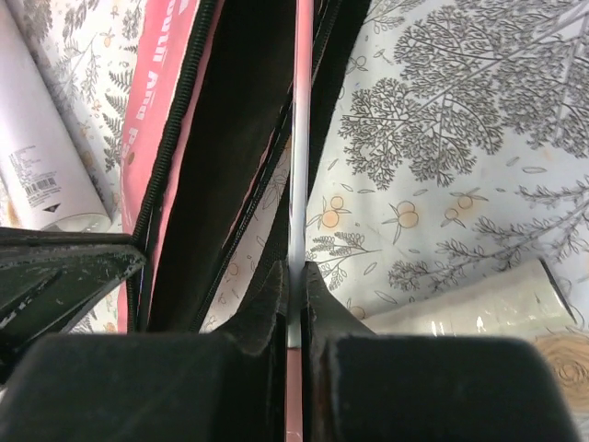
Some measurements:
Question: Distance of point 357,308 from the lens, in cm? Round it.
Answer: 22 centimeters.

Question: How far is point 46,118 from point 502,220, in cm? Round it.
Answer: 39 centimeters.

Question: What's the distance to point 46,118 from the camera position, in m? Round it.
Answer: 0.34 meters.

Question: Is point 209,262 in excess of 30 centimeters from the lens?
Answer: No.

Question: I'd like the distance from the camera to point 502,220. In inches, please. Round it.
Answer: 7 inches.

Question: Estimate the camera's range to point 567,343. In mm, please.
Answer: 167 millimeters.

